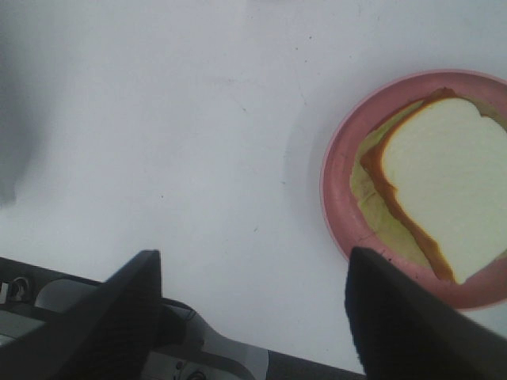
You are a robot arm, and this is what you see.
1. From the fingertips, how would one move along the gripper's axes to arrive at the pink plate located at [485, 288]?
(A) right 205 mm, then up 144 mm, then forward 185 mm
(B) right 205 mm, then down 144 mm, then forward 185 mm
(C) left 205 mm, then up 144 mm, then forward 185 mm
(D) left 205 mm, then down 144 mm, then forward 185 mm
B
